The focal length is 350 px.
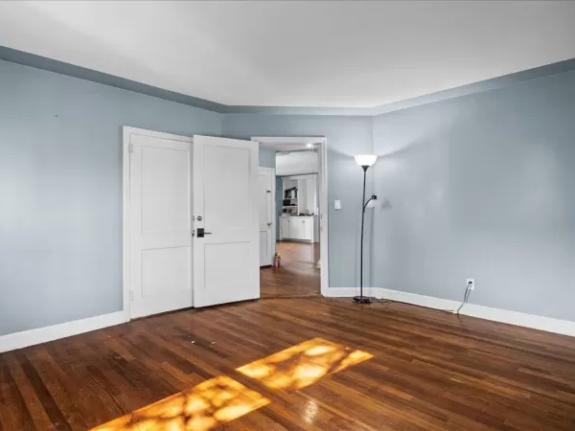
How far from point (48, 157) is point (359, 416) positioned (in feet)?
11.3

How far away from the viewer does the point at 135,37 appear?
9.12 feet

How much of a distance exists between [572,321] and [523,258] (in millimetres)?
700

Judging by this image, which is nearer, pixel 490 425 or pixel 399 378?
pixel 490 425

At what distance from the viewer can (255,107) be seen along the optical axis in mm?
4728

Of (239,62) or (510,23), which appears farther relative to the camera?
(239,62)

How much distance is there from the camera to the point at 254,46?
9.72 feet

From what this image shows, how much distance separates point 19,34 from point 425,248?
4561 millimetres

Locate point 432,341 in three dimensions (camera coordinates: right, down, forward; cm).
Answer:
(134, 116, 327)

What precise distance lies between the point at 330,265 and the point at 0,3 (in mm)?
4178

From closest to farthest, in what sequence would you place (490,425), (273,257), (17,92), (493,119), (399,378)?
1. (490,425)
2. (399,378)
3. (17,92)
4. (493,119)
5. (273,257)

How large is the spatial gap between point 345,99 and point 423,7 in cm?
198

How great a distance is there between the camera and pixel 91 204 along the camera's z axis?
144 inches

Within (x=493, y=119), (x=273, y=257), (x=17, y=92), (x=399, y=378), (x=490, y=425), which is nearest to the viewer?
(x=490, y=425)

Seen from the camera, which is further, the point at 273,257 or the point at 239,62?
the point at 273,257

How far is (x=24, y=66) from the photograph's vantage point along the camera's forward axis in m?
3.24

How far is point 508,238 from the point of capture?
3828 millimetres

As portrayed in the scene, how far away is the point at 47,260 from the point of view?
3.34 m

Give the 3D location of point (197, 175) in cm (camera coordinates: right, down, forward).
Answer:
(-112, -49, 440)

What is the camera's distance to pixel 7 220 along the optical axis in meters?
3.11

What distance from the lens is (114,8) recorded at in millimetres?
2365

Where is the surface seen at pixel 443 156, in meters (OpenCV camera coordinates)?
(1.90, -0.72, 4.34)

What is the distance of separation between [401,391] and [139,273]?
2.96 meters
